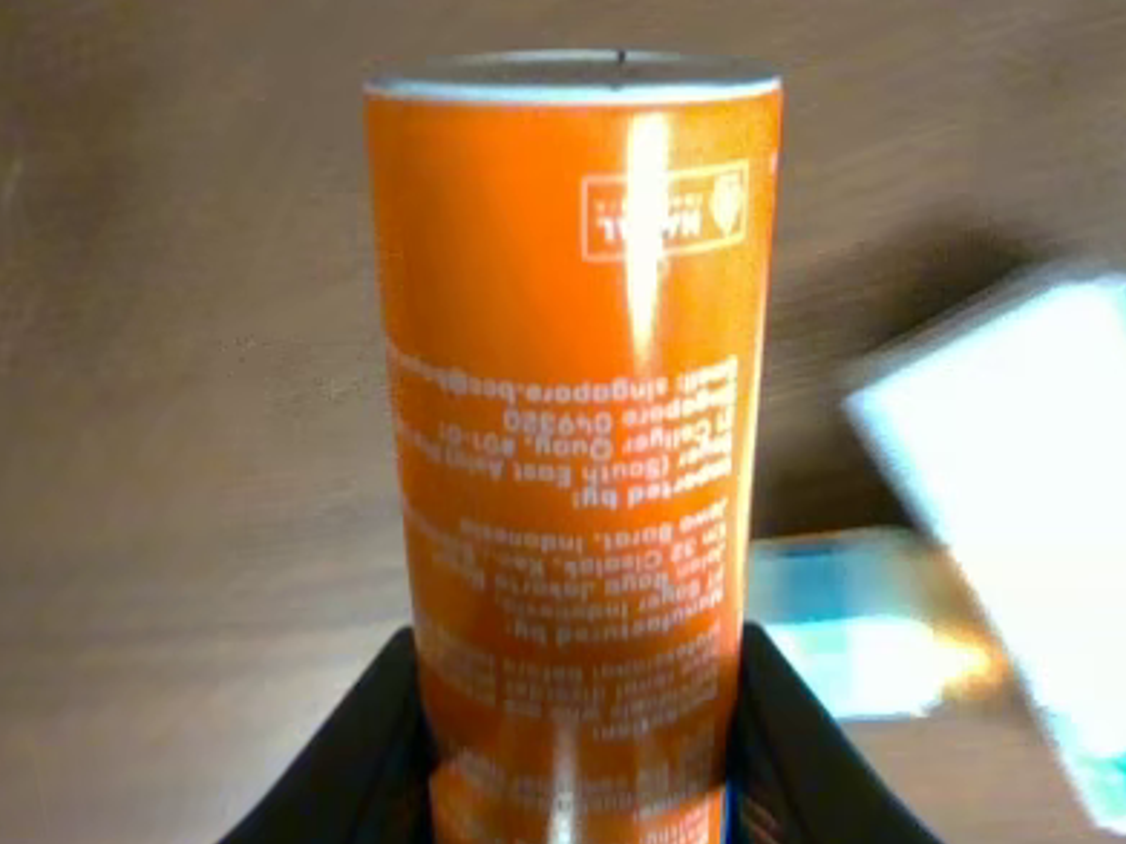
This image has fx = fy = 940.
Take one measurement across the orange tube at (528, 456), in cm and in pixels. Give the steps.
Real size ≈ 2.7 cm
Endpoints: (398, 456), (750, 456)
Size in the image = 750 − 398 = 352 px
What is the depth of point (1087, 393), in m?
0.194
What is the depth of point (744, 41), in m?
0.219
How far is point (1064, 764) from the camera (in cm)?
24.3
